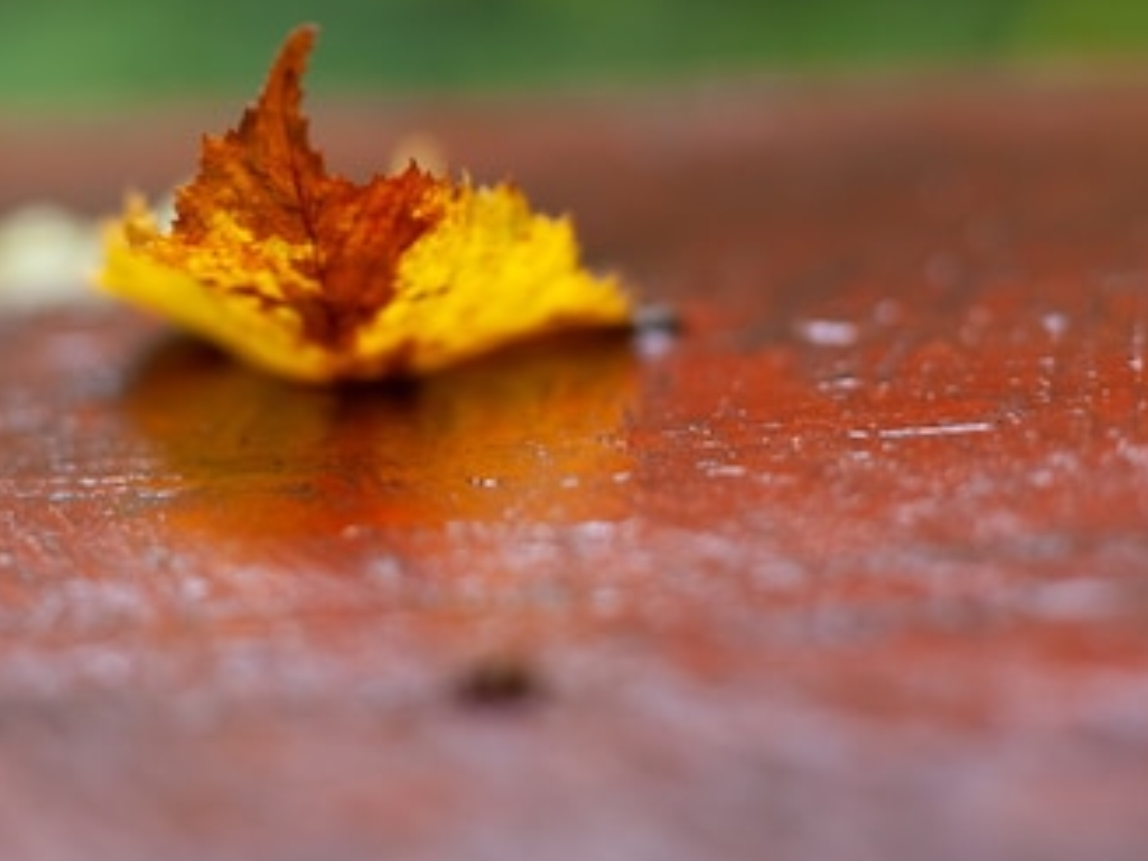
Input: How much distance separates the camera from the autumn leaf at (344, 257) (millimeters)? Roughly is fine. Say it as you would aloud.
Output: two hundred seventy-four millimetres
